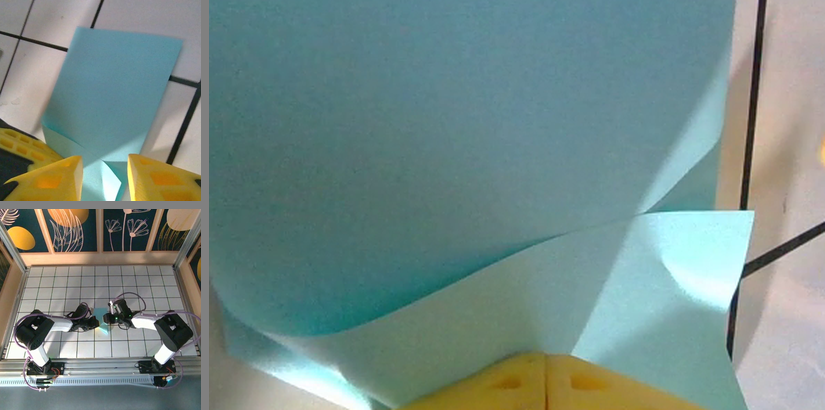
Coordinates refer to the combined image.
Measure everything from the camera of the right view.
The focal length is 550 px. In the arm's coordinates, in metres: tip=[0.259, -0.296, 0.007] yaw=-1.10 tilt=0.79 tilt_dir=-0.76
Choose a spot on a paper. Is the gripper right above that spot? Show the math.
Paper: pixel (464, 82)
Going straight down, the gripper lands at: (533, 378)
Offset right in the picture ≈ -0.013 m
Offset up in the picture ≈ 0.052 m
Picture right, in the arm's axes = (cos(yaw), sin(yaw)) = (cos(-1.10), sin(-1.10)) = (0.454, -0.891)
Picture up, in the arm's axes = (-sin(yaw), cos(yaw)) = (0.891, 0.454)
Move = offset right · picture right + offset up · picture up = -0.013 · (0.454, -0.891) + 0.052 · (0.891, 0.454) = (0.040, 0.035) m
New position = tip + move = (0.259, -0.296) + (0.040, 0.035) = (0.299, -0.261) m
Distance to move = √(0.040² + 0.035²) = 0.053 m
Lined up (within 0.02 m)? 0.053 ≥ 0.02, so no
